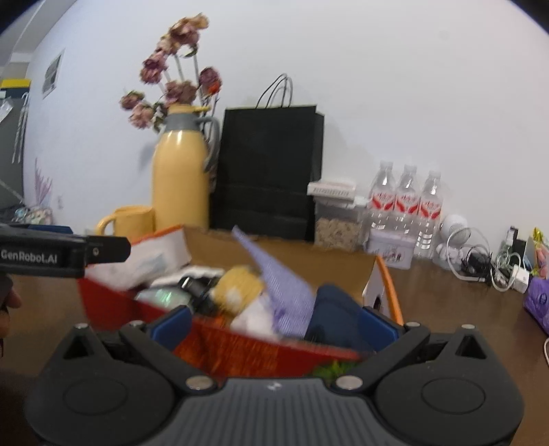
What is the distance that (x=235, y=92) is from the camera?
65.6 centimetres

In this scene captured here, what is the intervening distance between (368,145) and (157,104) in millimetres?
595

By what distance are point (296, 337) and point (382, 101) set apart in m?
0.61

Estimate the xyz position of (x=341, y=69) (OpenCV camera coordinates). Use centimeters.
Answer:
(17.5, -47.4, 53.8)

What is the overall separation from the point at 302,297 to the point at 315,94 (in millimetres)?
572

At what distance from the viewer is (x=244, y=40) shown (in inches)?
23.39

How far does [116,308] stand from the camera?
20.3 cm

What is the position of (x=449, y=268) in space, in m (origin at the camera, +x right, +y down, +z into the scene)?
(0.419, 0.050, 0.511)

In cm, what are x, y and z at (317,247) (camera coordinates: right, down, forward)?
(6.0, 0.0, 36.7)

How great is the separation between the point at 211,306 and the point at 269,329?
8.7cm

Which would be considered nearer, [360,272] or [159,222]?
[360,272]

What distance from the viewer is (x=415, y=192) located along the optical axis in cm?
54.4

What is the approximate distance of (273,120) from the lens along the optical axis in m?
0.55

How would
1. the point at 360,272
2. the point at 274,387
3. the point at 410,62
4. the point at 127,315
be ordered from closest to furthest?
the point at 274,387, the point at 127,315, the point at 360,272, the point at 410,62

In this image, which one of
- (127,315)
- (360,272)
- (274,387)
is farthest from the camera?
(360,272)

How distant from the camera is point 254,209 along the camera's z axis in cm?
61.2

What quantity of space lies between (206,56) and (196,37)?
32.6cm

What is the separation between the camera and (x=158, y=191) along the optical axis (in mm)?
517

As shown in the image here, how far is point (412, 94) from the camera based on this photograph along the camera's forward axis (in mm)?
494

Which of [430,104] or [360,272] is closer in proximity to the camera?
[360,272]

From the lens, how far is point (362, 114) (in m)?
0.56

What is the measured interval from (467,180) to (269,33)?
0.70 m

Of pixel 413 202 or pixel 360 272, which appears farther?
pixel 413 202
